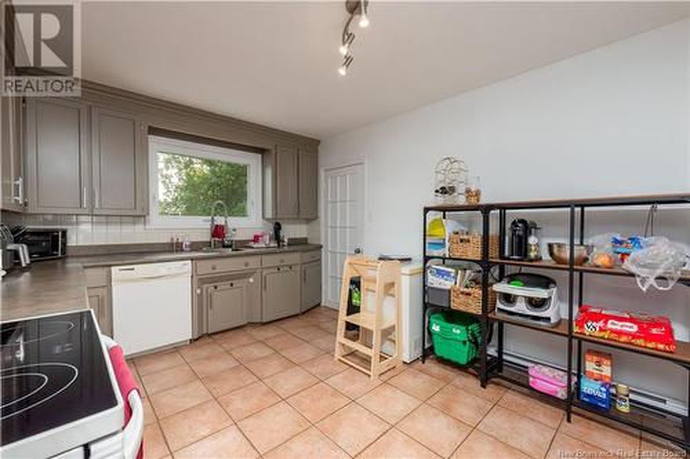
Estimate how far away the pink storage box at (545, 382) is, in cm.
196.9
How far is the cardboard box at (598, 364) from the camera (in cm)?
182.5
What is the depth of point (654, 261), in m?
1.53
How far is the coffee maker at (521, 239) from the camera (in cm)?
203.1
